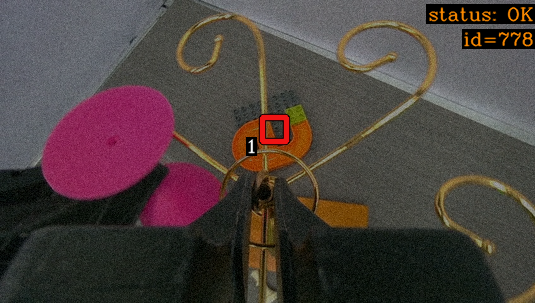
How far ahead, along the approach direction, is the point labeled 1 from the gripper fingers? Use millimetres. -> 268 mm
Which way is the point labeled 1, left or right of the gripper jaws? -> Right
